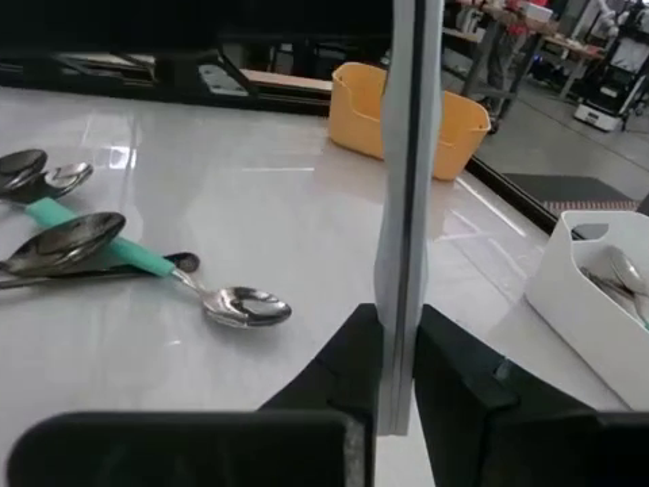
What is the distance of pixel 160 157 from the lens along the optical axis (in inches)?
16.85

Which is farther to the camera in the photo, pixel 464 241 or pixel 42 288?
pixel 464 241

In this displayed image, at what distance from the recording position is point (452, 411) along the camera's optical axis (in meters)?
0.071

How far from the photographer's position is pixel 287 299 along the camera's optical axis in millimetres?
307

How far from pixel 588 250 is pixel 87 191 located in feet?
1.436

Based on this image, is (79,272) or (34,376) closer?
(34,376)

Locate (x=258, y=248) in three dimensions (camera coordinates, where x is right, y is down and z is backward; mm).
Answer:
(-51, 4, -348)

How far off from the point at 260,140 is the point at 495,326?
33.4 centimetres

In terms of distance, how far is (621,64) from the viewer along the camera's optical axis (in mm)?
4481

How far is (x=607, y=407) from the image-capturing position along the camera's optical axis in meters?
0.292

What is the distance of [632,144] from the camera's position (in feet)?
13.976

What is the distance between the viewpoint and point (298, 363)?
26.3cm

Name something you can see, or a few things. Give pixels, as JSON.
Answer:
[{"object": "upright spoon handle", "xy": [404, 203]}]

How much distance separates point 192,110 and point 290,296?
1.091 ft

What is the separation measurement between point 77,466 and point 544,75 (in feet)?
19.065

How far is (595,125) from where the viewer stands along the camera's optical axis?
15.202ft

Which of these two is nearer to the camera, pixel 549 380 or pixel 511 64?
pixel 549 380

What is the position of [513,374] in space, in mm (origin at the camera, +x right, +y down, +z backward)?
(30, 21, -67)
